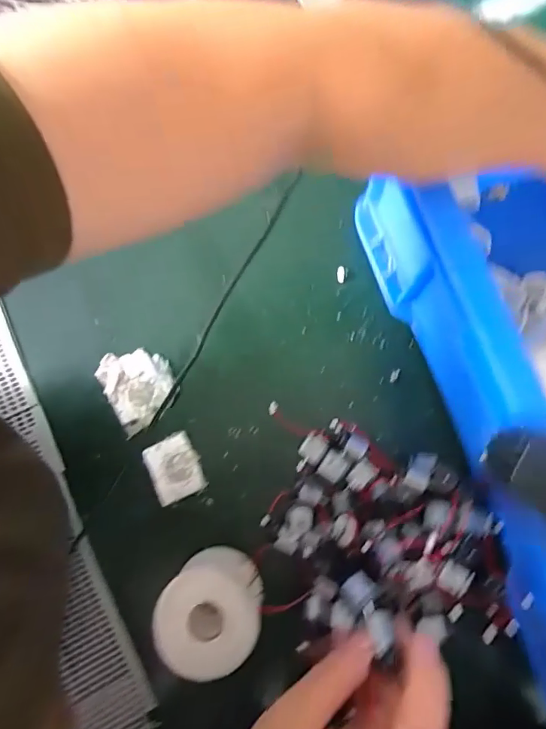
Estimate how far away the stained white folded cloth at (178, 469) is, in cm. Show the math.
Edges: (163, 439), (186, 498)
Actual size ~ 4.9 cm
Apparent size = sqrt((186 - 163)**2 + (498 - 439)**2) = 63 px
Focal length ~ 480 px
Depth = focal length * actual size / apparent size = 480 * 4.9 / 63 = 37.3 cm
